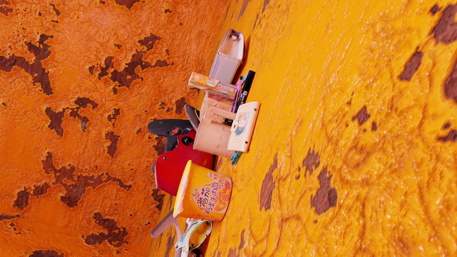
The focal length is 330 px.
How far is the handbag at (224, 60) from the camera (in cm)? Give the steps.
Edge pixels: (239, 31), (221, 81)
Physical size ~ 18.3 cm
Apparent size = sqrt((239 - 221)**2 + (81 - 31)**2) = 53 px
Distance = focal length * physical size / apparent size = 330 * 18.3 / 53 = 113.9 cm
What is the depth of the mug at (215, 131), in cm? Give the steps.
Edge pixels: (223, 109), (211, 153)
Physical size ~ 11.6 cm
Apparent size = sqrt((223 - 211)**2 + (153 - 109)**2) = 46 px
Distance = focal length * physical size / apparent size = 330 * 11.6 / 46 = 83.2 cm
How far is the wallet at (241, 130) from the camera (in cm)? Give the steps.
Edge pixels: (249, 102), (236, 151)
Physical size ~ 11.6 cm
Apparent size = sqrt((249 - 236)**2 + (151 - 102)**2) = 51 px
Distance = focal length * physical size / apparent size = 330 * 11.6 / 51 = 75.1 cm
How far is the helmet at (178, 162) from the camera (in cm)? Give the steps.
Edge pixels: (161, 190), (209, 153)
Physical size ~ 19.5 cm
Apparent size = sqrt((209 - 161)**2 + (190 - 153)**2) = 61 px
Distance = focal length * physical size / apparent size = 330 * 19.5 / 61 = 105.5 cm
